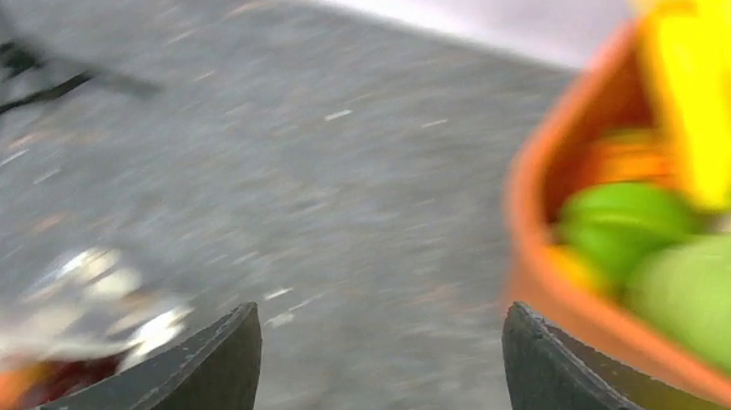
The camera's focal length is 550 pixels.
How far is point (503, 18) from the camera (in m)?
0.59
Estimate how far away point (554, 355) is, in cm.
10.4
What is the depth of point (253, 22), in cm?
62.5
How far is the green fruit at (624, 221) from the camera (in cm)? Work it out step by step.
Actual span ~ 6.7 cm
Edges: (579, 253), (669, 190)
Span in pixels = sqrt((669 - 579)**2 + (253 - 190)**2) = 110 px
Distance from the camera = focal length * actual span / span in pixels = 550 * 6.7 / 110 = 33.5 cm
